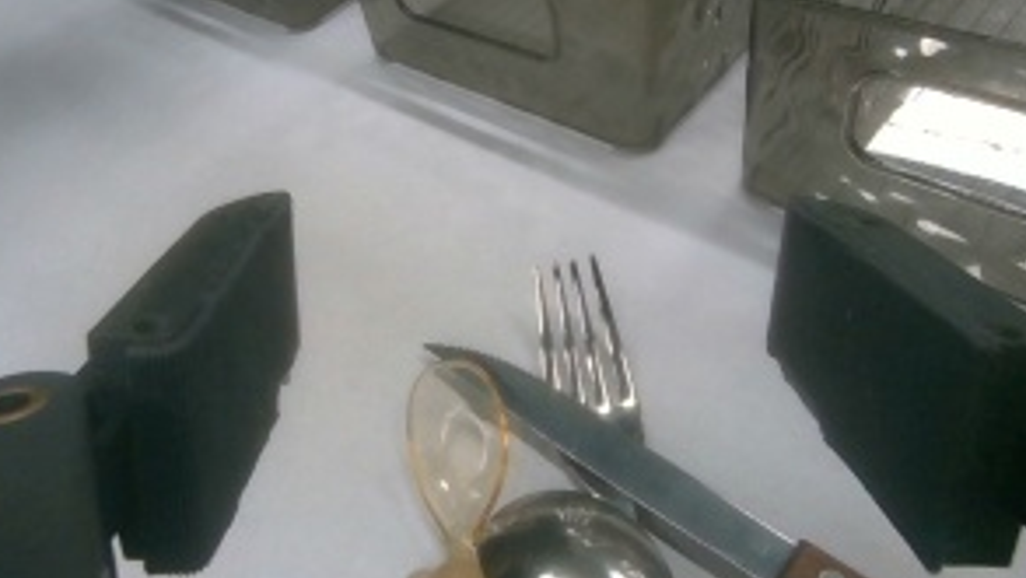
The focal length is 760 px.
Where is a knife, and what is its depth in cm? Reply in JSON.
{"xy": [782, 572], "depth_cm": 16.0}
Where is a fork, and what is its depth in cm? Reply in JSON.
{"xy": [583, 352], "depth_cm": 21.9}
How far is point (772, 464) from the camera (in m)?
0.18
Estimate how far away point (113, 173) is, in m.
0.33
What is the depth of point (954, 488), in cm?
7.0
